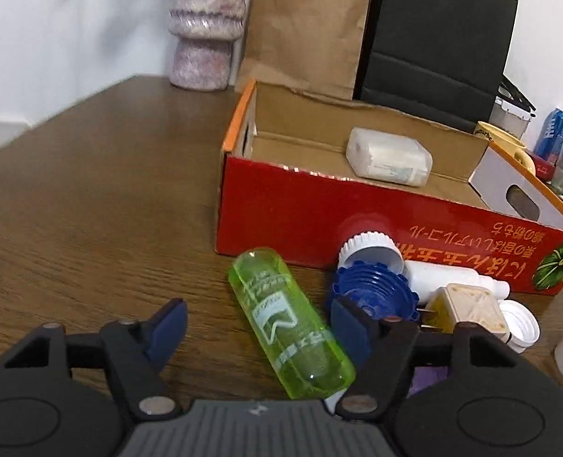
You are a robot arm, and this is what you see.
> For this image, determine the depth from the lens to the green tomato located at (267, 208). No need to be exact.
I can't tell, because I don't see any green tomato.
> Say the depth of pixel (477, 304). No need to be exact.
About 18 cm from the camera.
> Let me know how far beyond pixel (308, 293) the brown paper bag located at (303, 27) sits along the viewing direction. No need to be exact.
That's about 31 cm.
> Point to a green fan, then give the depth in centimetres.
I don't see the green fan anywhere in the frame.
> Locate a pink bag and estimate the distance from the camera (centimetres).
I don't see any pink bag in this image.
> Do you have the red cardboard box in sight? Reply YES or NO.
YES
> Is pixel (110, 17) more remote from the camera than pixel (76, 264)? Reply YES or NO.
YES
